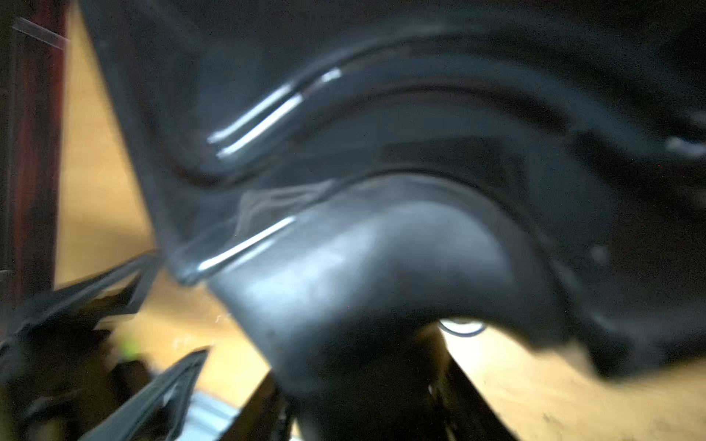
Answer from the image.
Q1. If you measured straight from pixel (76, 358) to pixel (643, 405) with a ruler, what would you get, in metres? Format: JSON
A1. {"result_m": 0.428}

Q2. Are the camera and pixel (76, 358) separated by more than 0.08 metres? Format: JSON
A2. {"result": true}

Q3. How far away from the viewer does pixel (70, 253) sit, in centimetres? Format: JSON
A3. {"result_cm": 48.8}

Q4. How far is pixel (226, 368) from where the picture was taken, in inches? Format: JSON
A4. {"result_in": 14.0}

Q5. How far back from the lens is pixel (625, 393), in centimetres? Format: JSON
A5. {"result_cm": 20.5}

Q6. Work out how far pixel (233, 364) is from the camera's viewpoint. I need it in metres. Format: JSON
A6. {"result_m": 0.352}

